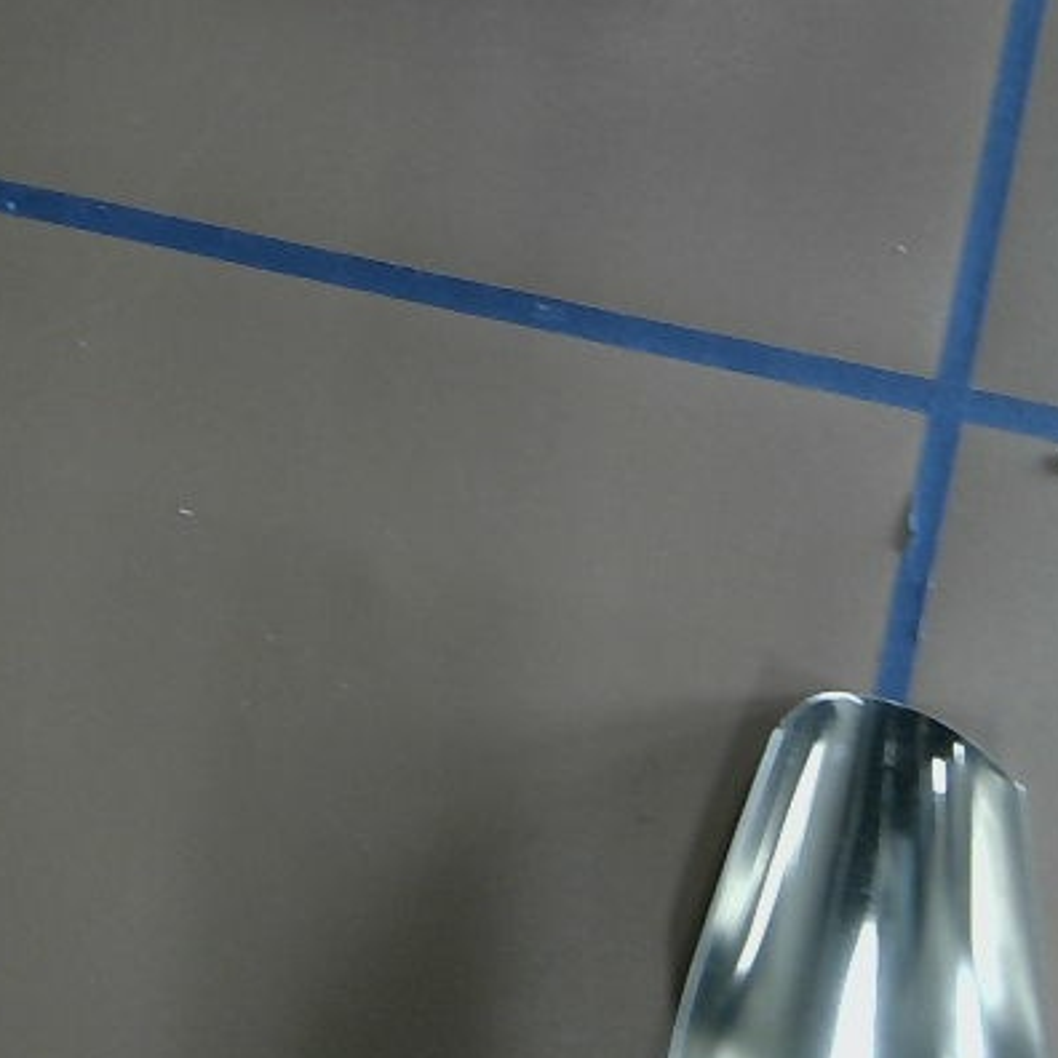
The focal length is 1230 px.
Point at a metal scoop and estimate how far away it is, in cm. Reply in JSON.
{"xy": [866, 955], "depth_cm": 33.4}
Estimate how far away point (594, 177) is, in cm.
37.5
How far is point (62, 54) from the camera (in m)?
0.381
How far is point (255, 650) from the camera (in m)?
0.367
